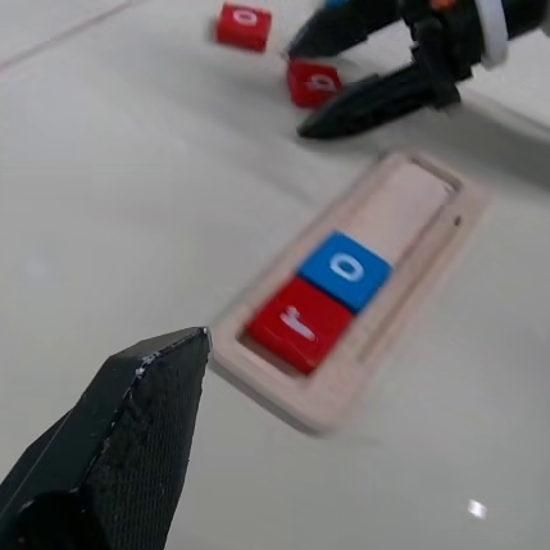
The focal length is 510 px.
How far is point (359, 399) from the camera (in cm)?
18.6
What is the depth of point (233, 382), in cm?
17.5
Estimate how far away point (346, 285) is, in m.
0.20
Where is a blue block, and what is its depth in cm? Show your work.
Position in the image: (341, 268)
Opposite edges: (317, 250), (376, 291)
Span in the image = sqrt((376 - 317)^2 + (291 - 250)^2) = 72 px
Real span ≈ 3.0 cm
Distance = focal length * real span / span in the image = 510 * 3.0 / 72 = 21.2 cm
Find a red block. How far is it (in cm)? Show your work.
Position in the image: (244, 26)
Opposite edges: (218, 20), (268, 32)
Span in the image = sqrt((268 - 218)^2 + (32 - 20)^2) = 51 px
Real span ≈ 2.8 cm
Distance = focal length * real span / span in the image = 510 * 2.8 / 51 = 28.0 cm
